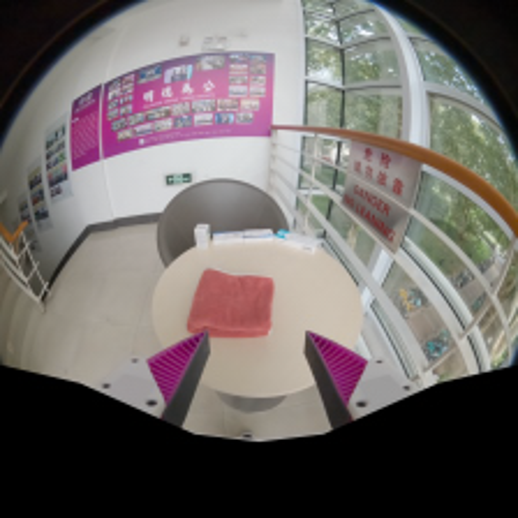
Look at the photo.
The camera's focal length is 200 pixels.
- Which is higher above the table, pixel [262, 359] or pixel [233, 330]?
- It's pixel [233, 330].
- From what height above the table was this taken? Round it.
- It's 40 cm up.
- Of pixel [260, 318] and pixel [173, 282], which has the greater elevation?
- Pixel [260, 318] is higher.
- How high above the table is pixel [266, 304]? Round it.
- It's 4 cm up.
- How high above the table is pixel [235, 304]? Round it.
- It's 4 cm up.
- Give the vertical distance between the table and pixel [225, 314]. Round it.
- It's 4 cm up.
